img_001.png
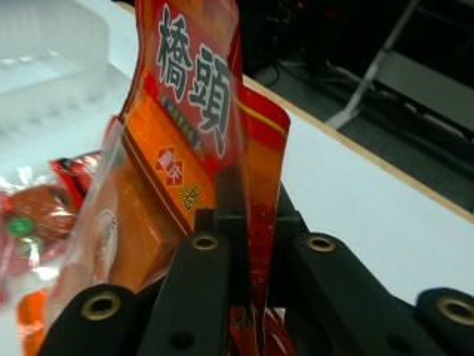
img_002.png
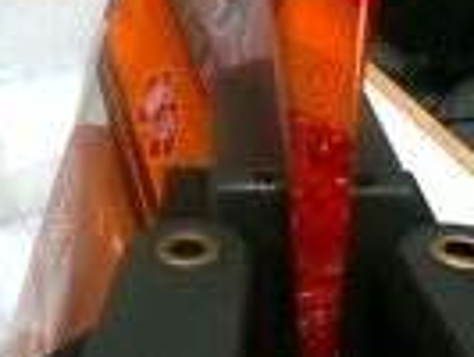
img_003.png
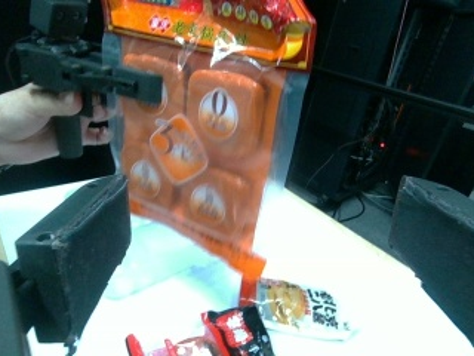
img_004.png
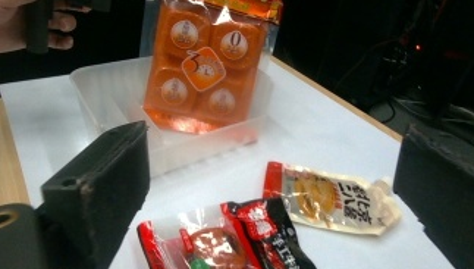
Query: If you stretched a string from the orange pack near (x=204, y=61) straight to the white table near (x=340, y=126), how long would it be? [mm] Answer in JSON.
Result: {"result_mm": 252}
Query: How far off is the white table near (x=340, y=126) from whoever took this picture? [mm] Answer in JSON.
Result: {"result_mm": 528}
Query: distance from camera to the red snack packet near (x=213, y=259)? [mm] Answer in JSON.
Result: {"result_mm": 289}
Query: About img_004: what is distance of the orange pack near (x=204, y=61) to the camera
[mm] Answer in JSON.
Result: {"result_mm": 434}
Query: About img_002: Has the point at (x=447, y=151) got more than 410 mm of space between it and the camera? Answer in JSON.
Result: {"result": true}
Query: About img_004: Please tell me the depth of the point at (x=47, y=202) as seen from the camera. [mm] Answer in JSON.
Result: {"result_mm": 62}
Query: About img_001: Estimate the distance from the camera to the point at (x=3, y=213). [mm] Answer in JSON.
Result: {"result_mm": 250}
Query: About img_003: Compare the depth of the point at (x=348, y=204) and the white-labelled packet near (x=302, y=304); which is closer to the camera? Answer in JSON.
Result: {"result": "white-labelled packet near (x=302, y=304)"}
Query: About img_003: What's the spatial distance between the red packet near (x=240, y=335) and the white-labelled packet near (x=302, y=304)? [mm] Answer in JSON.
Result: {"result_mm": 96}
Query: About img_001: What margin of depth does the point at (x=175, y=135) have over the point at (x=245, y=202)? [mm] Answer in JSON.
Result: {"result_mm": 25}
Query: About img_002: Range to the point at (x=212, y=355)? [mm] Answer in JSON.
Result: {"result_mm": 60}
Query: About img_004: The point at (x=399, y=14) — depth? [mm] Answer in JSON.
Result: {"result_mm": 1432}
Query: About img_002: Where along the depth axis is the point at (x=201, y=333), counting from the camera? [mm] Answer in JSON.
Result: {"result_mm": 62}
